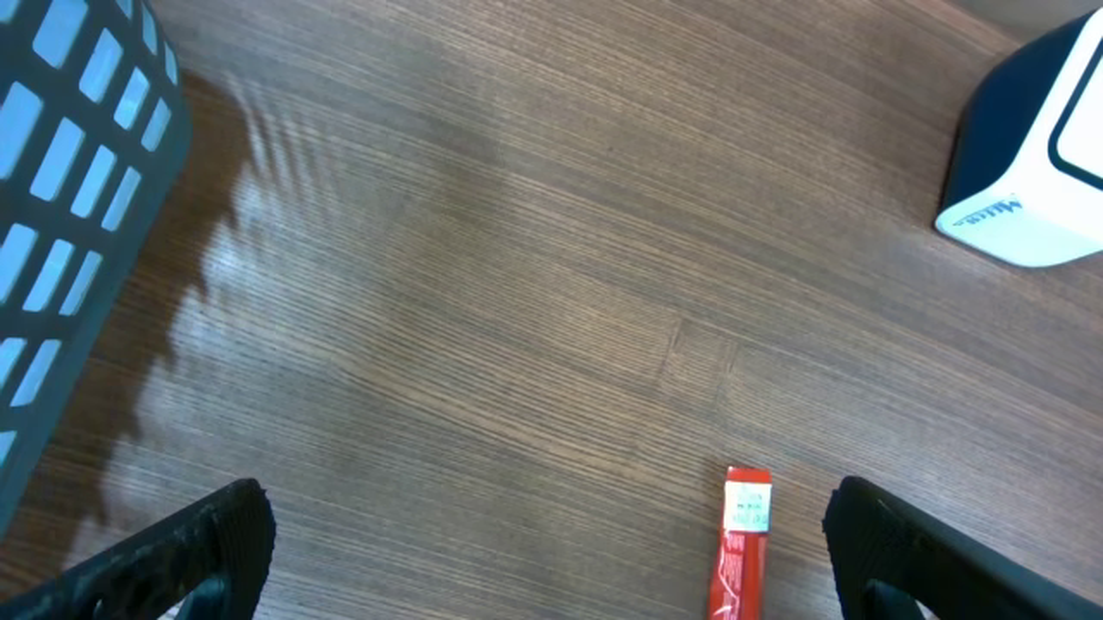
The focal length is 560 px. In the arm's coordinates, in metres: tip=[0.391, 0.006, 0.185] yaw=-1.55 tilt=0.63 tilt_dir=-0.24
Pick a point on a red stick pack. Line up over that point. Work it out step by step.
Red stick pack: at (745, 527)
Going straight down, the gripper lands at: (480, 432)
Error right in the picture ≈ 0.144 m
Error up in the picture ≈ -0.051 m
Picture right, in the arm's axes = (cos(yaw), sin(yaw)) = (cos(-1.55), sin(-1.55)) = (0.021, -1.000)
Picture up, in the arm's axes = (-sin(yaw), cos(yaw)) = (1.000, 0.021)
Move = error right × picture right + error up × picture up = 0.144 × (0.021, -1.000) + (-0.051) × (1.000, 0.021) = (-0.048, -0.145) m
Goal = tip + move = (0.391, 0.006) + (-0.048, -0.145) = (0.343, -0.139) m
Length of the move = √((-0.048)² + (-0.145)²) = 0.153 m
Already lined up (within 0.02 m)? 0.153 ≥ 0.02, so no
